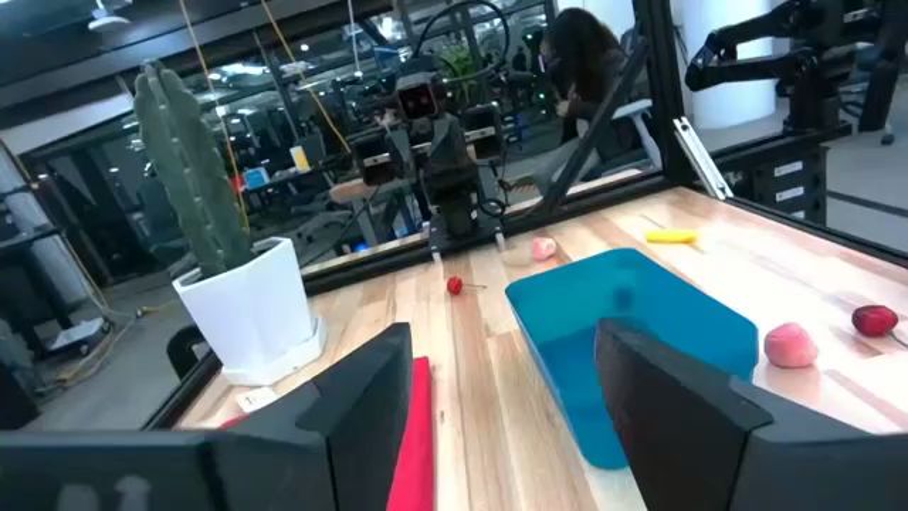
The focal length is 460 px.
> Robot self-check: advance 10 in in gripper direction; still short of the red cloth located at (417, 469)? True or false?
false
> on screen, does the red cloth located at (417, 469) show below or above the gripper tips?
In the picture, the red cloth located at (417, 469) is below the gripper tips.
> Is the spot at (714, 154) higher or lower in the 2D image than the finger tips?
The spot at (714, 154) is higher in the 2D image.
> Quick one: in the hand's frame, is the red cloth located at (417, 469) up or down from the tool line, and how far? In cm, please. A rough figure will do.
The gripper's vertical error to the red cloth located at (417, 469), expressed in its own frame, is 21 cm down.
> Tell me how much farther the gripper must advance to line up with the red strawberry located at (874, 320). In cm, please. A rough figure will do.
20 cm more.
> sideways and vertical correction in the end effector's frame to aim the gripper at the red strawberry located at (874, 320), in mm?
It's 295 mm to the right and 100 mm down.
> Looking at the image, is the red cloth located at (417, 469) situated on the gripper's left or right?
For the red cloth located at (417, 469), it's left.
